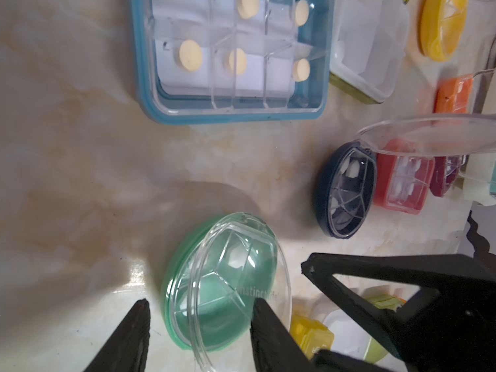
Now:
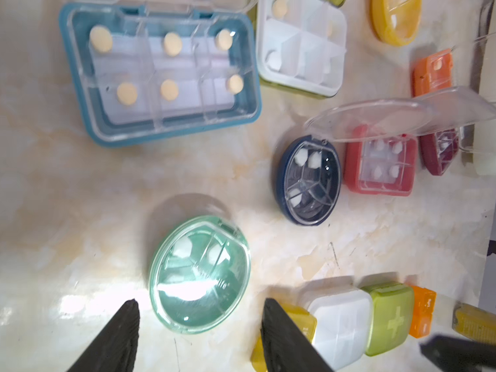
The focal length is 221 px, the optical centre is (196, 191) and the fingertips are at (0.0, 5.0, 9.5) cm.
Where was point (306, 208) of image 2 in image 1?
[337, 219]
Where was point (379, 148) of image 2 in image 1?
[404, 163]
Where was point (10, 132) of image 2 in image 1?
[30, 81]
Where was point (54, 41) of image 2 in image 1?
out of view
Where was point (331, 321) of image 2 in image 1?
[343, 336]
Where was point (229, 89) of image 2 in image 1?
[295, 75]
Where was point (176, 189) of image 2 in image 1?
[220, 185]
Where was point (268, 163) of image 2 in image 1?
[311, 167]
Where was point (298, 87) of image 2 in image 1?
[357, 86]
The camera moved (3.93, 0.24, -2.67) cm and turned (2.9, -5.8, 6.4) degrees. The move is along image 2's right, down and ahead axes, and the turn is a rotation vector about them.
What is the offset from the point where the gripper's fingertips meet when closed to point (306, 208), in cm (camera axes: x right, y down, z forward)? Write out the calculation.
Match in image 1: (337, 219)
Lens distortion: small
Without the rotation = (337, 219) rotated by (-2.9, 5.8, -6.4) degrees = (375, 214)
Disparity in x = 375 - 306 = 69 px
Pixels from centre = 375 - 196 = 179 px
Depth = (focal length * move right - pixels from centre * move ahead) / disparity = (221 * 3.93 - 179 * (-2.67)) / 69 = (868.53 - (-477.93)) / 69 = 1346.46 / 69 = 19.5 cm
Right of the camera = (x - centre x) * depth / focal length = (306 - 196) * 19.5 / 221 = 9.7 cm
Down from the camera = (y - centre y) * depth / focal length = (208 - 191) * 19.5 / 221 = 1.5 cm
Offset = (right, down, depth) - fingertips = (9.7, 1.5, 19.5) - (0.0, 5.0, 9.5) = (9.7, -3.5, 10.0) cm
Between the fingers? no
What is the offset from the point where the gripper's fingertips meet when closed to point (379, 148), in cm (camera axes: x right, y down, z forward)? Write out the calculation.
Match in image 1: (404, 163)
Lens distortion: small
Without the rotation = (404, 163) rotated by (-2.9, 5.8, -6.4) degrees = (444, 145)
Disparity in x = 444 - 379 = 65 px
Pixels from centre = 444 - 196 = 248 px
Depth = (focal length * move right - pixels from centre * move ahead) / disparity = (221 * 3.93 - 248 * (-2.67)) / 65 = (868.53 - (-662.16)) / 65 = 1530.69 / 65 = 23.5 cm
Right of the camera ≈ 19.5 cm
Down from the camera ≈ -4.3 cm
Offset = (right, down, depth) - fingertips = (19.5, -4.3, 23.5) - (0.0, 5.0, 9.5) = (19.5, -9.3, 14.0) cm
Between the fingers? no
